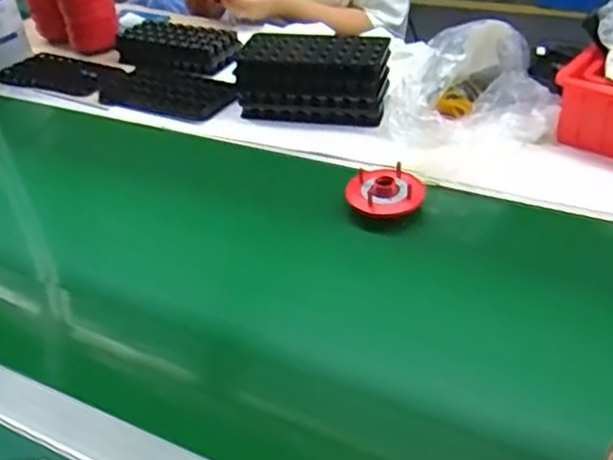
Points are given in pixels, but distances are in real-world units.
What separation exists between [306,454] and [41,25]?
1020mm

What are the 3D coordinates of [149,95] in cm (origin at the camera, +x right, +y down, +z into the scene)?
(-23.1, -19.8, 96.6)

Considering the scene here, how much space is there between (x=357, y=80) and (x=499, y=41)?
0.625 ft

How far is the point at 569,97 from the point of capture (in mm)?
770

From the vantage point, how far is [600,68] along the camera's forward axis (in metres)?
0.80

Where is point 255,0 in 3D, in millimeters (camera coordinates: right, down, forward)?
(-96, -428, 1225)

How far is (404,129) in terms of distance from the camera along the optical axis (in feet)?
2.54

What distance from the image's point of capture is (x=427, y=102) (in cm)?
83.3

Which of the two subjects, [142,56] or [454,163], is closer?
[454,163]

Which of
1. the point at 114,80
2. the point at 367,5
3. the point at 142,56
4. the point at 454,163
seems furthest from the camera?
the point at 367,5

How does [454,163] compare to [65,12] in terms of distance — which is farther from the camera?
[65,12]

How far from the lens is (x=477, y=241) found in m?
1.14

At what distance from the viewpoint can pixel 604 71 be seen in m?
0.79

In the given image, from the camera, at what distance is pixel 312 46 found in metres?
0.90

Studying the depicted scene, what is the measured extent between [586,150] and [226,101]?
1.614ft

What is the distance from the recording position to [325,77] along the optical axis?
0.86 metres

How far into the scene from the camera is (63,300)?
4.260 ft

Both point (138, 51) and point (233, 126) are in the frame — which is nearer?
point (233, 126)

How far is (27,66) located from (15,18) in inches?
3.95

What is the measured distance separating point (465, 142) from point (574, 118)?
140 millimetres

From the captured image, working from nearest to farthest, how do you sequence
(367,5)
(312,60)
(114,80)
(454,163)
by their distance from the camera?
(454,163) < (312,60) < (114,80) < (367,5)

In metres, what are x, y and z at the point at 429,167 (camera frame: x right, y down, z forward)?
(0.141, -0.071, 0.751)

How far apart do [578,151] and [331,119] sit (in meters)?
0.31
